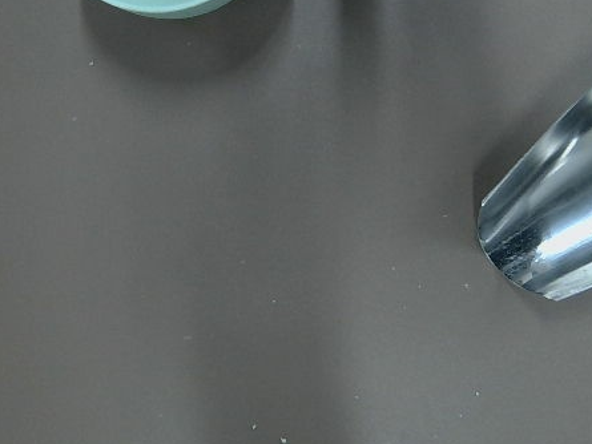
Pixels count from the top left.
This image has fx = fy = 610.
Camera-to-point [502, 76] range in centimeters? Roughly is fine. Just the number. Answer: 36
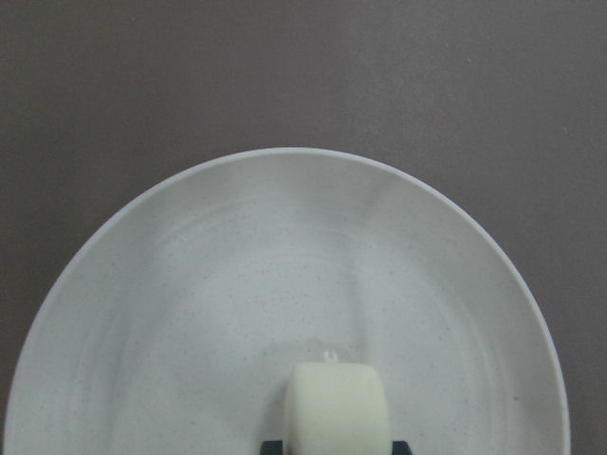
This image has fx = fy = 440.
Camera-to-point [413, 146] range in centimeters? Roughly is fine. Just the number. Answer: 22
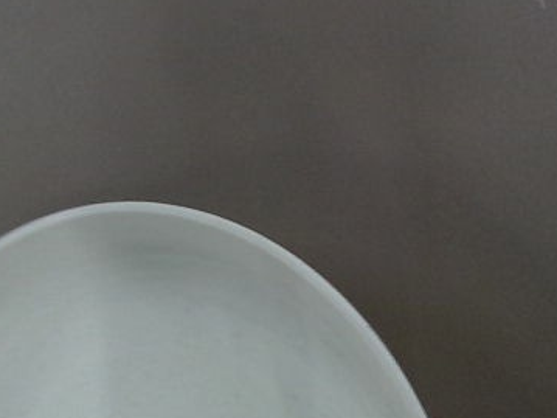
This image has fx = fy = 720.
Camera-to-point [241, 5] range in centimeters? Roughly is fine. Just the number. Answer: 24
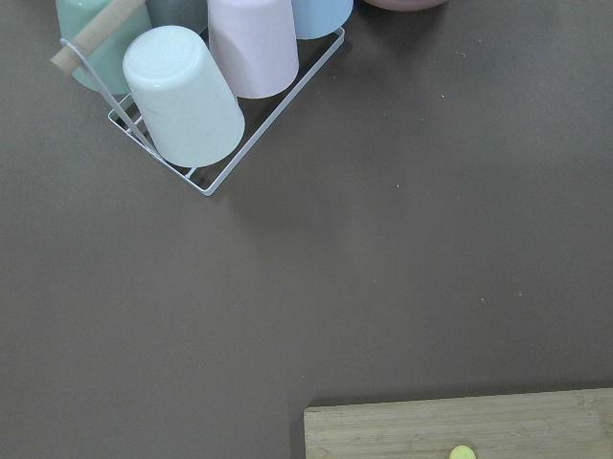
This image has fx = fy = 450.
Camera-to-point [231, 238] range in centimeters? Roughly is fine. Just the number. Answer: 43
